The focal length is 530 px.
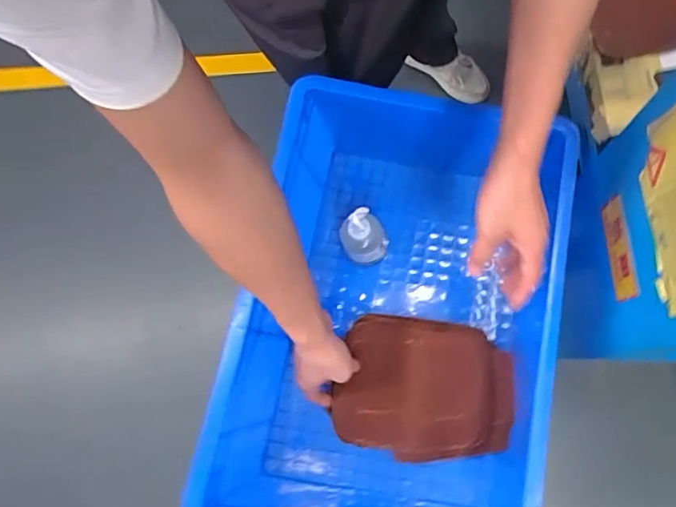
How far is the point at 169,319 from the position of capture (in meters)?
1.40

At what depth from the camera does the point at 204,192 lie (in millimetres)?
446

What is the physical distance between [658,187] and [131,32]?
1.378ft

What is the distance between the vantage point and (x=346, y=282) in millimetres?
797

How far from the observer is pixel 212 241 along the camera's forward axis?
19.06 inches

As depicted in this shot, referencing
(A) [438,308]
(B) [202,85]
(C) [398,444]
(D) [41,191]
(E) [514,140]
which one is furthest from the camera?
(D) [41,191]

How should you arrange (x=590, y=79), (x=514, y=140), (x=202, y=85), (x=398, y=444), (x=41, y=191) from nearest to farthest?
(x=202, y=85), (x=514, y=140), (x=590, y=79), (x=398, y=444), (x=41, y=191)

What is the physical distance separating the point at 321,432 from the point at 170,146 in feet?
1.62

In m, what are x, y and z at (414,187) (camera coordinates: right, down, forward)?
(0.121, -0.103, 0.814)

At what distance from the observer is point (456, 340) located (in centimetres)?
70.8

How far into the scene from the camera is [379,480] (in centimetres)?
74.1

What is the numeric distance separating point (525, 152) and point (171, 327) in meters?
1.12

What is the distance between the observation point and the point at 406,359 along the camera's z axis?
680 millimetres

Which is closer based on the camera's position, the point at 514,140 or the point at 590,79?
the point at 514,140

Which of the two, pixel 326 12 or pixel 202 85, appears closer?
pixel 202 85

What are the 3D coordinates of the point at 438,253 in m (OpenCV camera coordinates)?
(0.153, -0.001, 0.786)

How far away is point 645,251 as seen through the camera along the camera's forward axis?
48.0 cm

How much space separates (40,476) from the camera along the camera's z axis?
5.052ft

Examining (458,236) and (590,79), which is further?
(458,236)

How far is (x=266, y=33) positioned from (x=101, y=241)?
36.16 inches

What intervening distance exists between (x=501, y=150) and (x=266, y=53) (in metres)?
0.40

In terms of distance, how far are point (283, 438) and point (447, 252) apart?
0.34 m

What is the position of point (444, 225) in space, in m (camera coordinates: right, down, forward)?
(0.164, -0.043, 0.790)
